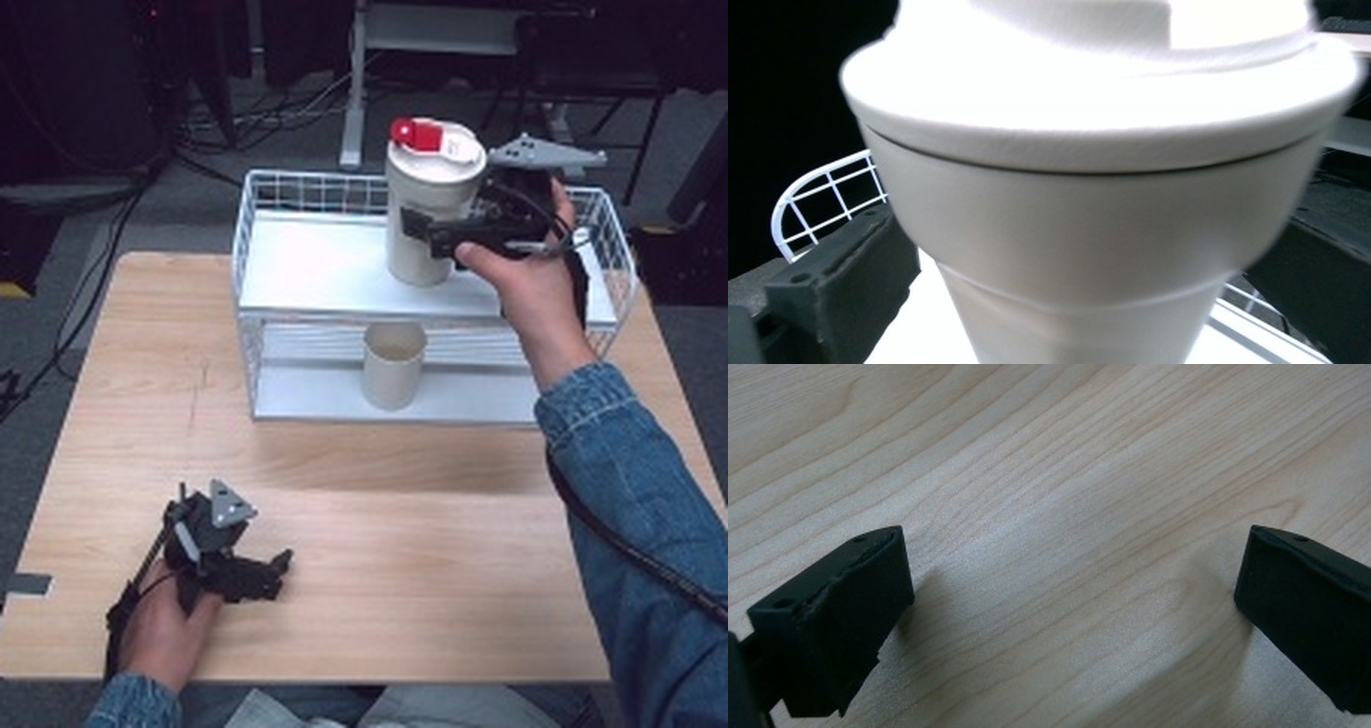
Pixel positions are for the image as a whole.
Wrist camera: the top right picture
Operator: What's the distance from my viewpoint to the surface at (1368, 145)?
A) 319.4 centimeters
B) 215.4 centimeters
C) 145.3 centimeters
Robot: C)
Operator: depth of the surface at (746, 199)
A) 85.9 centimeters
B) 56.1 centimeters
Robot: A)
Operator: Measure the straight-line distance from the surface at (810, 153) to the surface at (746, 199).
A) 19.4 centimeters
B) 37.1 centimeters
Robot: A)
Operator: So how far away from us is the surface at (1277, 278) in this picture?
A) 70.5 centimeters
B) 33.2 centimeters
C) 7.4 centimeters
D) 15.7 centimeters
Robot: C)
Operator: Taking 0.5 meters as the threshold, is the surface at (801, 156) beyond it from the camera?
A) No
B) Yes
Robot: B)
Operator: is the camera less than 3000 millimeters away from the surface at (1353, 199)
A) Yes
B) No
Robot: A)
